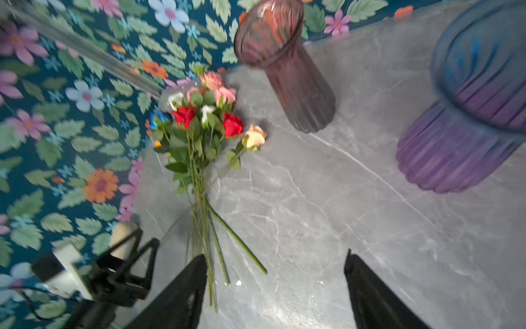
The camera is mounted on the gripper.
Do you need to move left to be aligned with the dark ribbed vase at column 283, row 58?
Nope
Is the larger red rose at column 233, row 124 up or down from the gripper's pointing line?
Down
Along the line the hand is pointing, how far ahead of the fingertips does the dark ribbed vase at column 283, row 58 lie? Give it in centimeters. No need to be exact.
Around 20 cm
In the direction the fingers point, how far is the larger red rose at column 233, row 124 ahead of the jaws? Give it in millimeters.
Around 371 mm
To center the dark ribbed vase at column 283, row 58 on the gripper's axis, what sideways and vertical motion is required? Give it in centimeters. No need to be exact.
1 cm right and 9 cm up
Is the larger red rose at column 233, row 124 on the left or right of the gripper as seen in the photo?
Left
